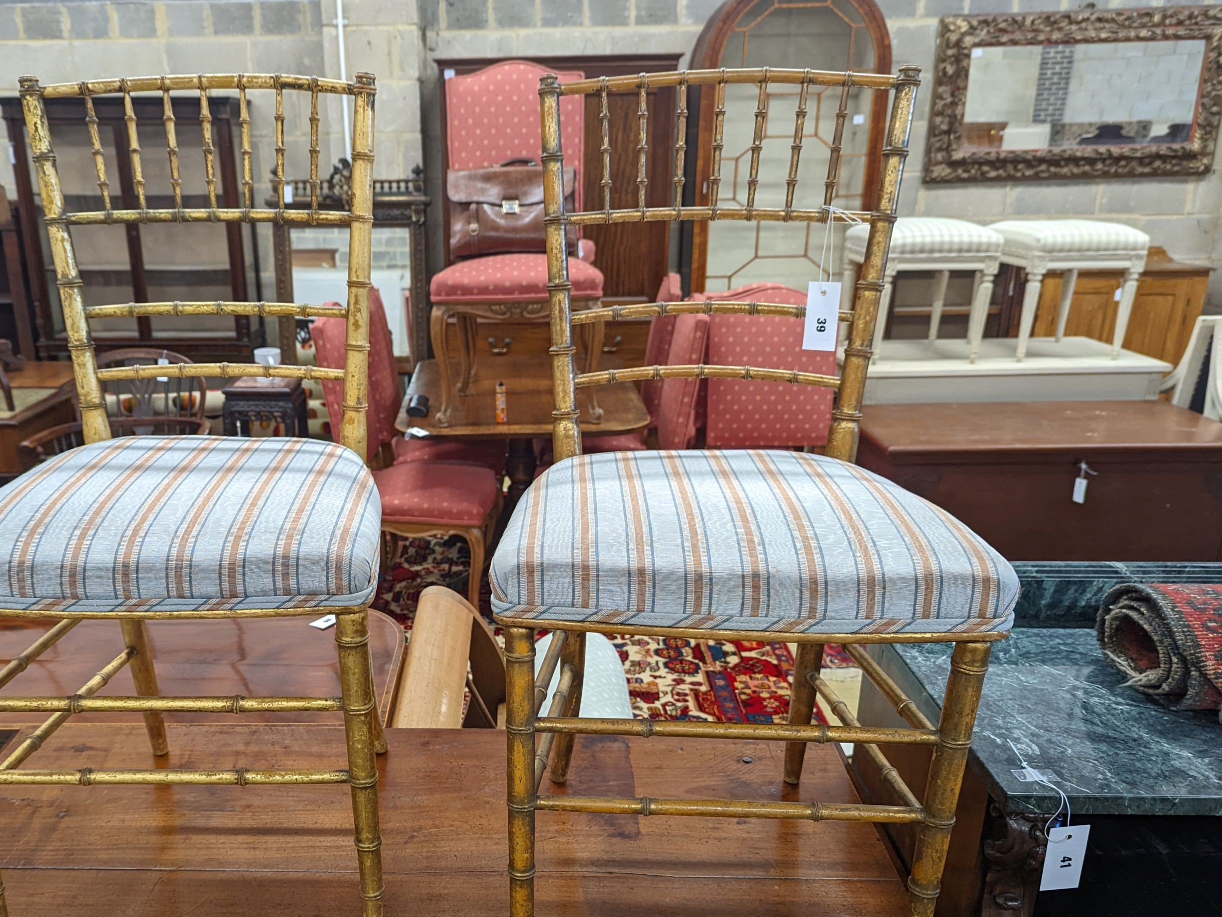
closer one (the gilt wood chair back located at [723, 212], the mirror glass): The gilt wood chair back.
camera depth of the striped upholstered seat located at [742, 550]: 1.06 m.
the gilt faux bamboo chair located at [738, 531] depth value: 1.08 m.
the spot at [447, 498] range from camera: 2.81 m.
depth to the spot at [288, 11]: 4.14 m.
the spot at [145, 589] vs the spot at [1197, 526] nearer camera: The spot at [145, 589].
